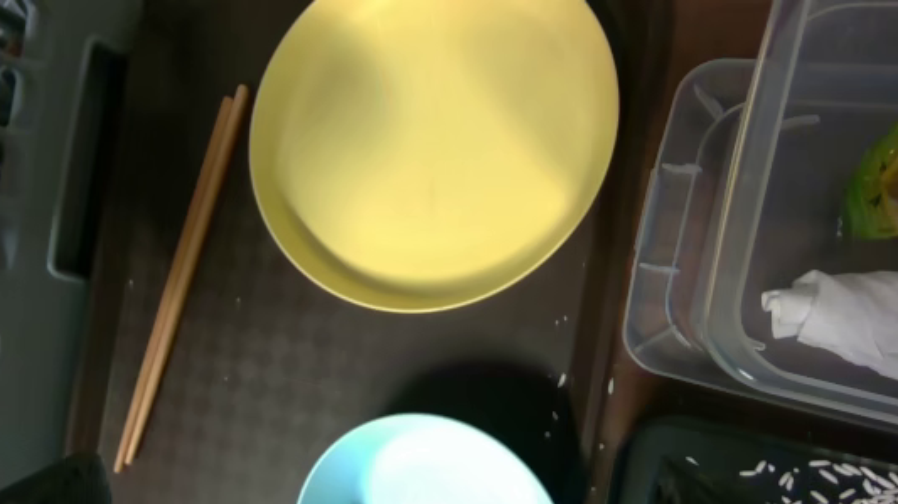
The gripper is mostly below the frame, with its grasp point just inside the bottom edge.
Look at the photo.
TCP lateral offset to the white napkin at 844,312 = 17.6cm to the right.
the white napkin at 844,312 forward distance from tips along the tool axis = 11.1cm.
